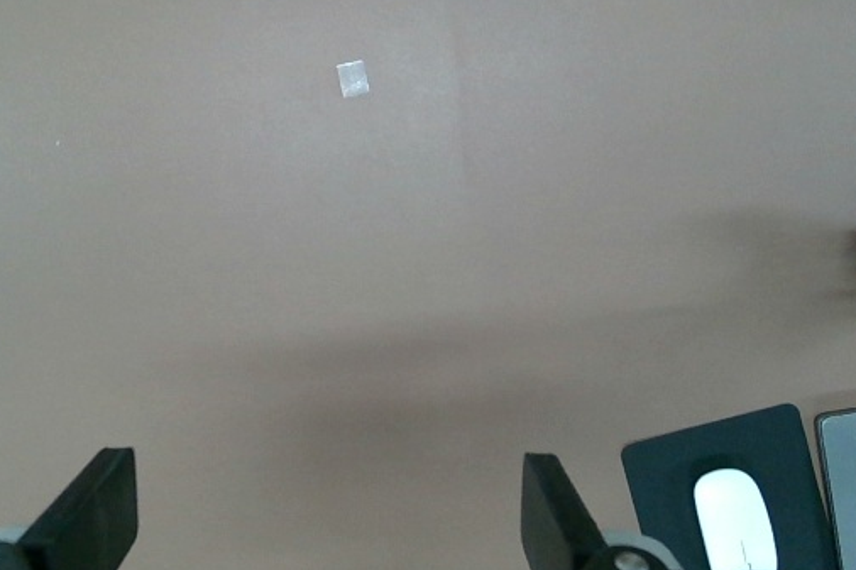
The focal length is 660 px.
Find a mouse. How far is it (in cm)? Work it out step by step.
Position in the image: (733, 516)
Edges: (703, 535), (768, 518)
Size in the image = √((768 - 703)² + (535 - 518)²) = 67 px
Physical size ≈ 5.8 cm
Depth = focal length · physical size / size in the image = 660 · 5.8 / 67 = 57.1 cm
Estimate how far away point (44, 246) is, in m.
0.608
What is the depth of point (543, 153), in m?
0.581
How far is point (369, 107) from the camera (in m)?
0.587
